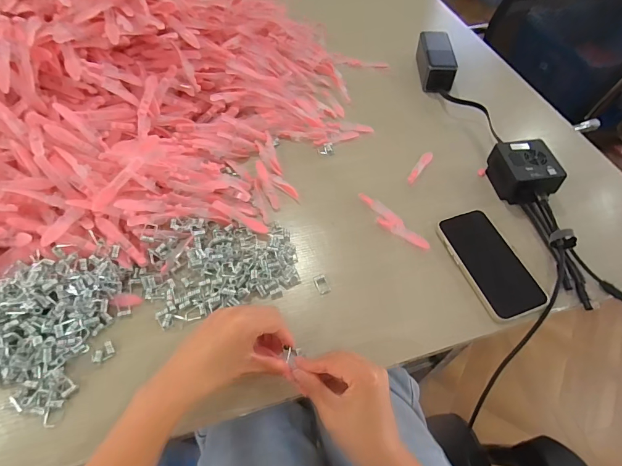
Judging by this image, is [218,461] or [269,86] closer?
[218,461]

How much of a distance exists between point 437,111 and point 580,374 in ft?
3.271

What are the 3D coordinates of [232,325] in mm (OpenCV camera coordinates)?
(-68, 82, 319)

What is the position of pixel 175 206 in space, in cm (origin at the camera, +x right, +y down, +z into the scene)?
(-17.1, -3.4, 46.7)

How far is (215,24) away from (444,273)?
0.508m

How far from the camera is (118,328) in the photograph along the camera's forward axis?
0.401 metres

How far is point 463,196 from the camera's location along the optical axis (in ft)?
1.582

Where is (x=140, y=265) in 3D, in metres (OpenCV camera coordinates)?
(-0.196, 0.038, 0.429)

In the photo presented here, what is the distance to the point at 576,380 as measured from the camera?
101.5 centimetres

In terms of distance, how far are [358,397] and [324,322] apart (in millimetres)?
108

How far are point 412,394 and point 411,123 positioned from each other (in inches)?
16.37

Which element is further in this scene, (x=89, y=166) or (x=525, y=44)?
(x=525, y=44)

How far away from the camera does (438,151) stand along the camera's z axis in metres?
0.530

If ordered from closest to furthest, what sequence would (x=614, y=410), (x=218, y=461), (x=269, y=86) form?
1. (x=218, y=461)
2. (x=269, y=86)
3. (x=614, y=410)

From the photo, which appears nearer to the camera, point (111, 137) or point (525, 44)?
point (111, 137)

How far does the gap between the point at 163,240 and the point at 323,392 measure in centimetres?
26.6

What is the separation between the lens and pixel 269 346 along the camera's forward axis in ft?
1.196

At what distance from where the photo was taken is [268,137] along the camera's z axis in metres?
0.549

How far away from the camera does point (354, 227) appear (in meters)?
0.460

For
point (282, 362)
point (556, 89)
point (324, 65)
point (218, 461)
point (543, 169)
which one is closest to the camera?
point (282, 362)

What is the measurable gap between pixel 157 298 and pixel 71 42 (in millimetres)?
339

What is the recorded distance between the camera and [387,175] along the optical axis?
515 mm

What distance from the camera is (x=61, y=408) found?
35.9 centimetres
